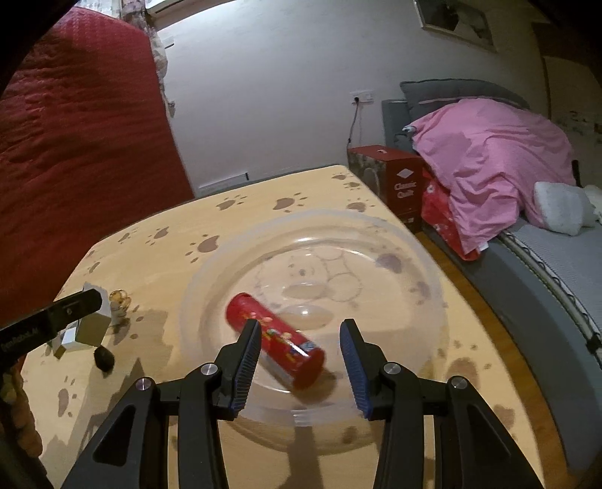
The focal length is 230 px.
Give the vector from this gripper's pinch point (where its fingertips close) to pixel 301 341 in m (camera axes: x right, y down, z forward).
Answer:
(-0.001, 0.013, 0.017)

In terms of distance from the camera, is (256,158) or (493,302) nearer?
(493,302)

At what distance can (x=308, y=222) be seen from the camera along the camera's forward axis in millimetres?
285

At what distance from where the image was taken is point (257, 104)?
4.274 feet

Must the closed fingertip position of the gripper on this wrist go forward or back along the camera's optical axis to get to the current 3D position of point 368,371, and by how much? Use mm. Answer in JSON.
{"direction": "back", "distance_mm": 52}

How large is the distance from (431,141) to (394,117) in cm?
46.7

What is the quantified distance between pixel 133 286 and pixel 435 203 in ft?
4.553

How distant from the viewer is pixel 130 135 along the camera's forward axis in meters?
0.780

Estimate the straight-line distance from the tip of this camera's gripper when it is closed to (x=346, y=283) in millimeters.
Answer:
104

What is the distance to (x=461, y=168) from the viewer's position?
0.845m

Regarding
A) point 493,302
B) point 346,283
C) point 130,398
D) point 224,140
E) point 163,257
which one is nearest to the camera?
point 130,398

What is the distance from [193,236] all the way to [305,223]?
0.657ft

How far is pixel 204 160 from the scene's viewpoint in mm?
1493

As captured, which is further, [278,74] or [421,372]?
[278,74]

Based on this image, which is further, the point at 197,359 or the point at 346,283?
the point at 346,283

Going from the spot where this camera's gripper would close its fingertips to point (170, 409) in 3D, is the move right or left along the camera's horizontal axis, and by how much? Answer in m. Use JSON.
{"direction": "left", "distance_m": 0.049}

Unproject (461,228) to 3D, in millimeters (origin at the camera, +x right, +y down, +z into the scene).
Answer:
(781, -184, 935)

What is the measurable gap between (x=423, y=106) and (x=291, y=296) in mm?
1675

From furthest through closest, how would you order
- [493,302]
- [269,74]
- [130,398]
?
[269,74] → [493,302] → [130,398]

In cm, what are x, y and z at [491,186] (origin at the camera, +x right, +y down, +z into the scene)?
(80.4, -33.5, 70.1)

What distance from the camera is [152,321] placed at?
0.226 metres

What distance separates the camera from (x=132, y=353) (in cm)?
19.3

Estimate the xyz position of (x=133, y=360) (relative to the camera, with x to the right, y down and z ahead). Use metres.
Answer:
(-0.181, 0.101, 0.186)

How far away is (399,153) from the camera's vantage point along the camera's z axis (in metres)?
1.230

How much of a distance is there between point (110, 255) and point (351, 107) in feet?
5.522

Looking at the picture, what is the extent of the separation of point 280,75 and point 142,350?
5.605ft

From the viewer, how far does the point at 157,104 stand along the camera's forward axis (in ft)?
3.420
